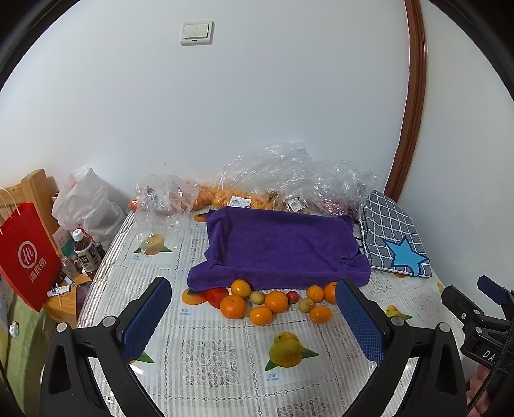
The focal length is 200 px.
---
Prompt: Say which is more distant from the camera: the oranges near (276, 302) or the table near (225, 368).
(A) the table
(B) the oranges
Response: B

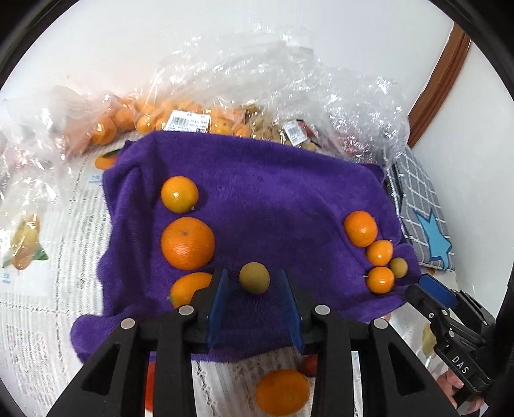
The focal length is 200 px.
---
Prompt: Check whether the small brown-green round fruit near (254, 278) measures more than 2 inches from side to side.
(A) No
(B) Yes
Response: A

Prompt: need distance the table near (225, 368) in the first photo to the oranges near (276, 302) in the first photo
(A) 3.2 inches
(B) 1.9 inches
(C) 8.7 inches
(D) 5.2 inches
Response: D

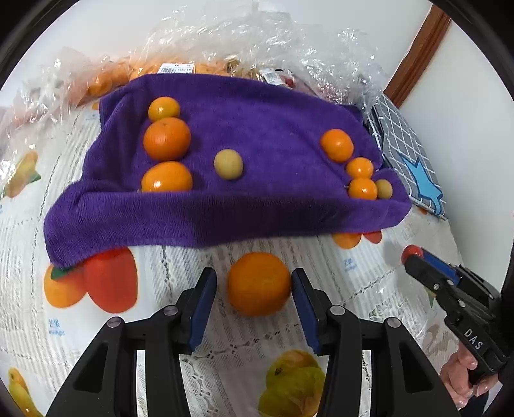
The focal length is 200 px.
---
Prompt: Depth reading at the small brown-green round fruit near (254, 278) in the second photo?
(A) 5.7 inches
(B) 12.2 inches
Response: A

